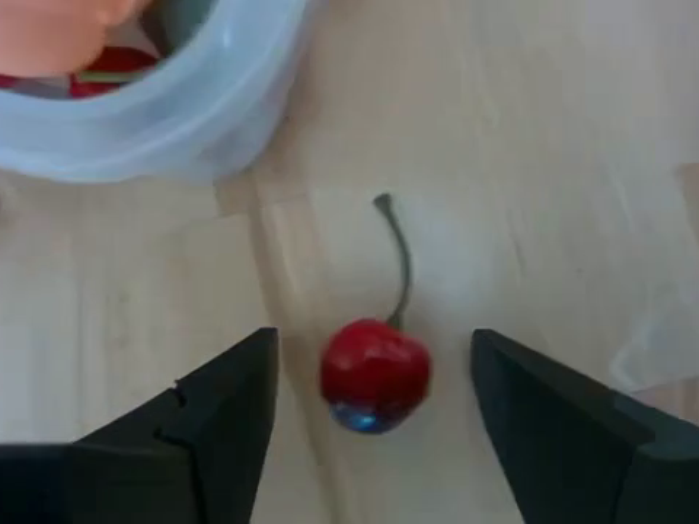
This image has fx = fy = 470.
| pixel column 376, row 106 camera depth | 12.7 cm. |
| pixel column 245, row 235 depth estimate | 12.1 cm. |
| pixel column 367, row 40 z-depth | 13.1 cm. |
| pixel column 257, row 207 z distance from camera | 12.3 cm. |
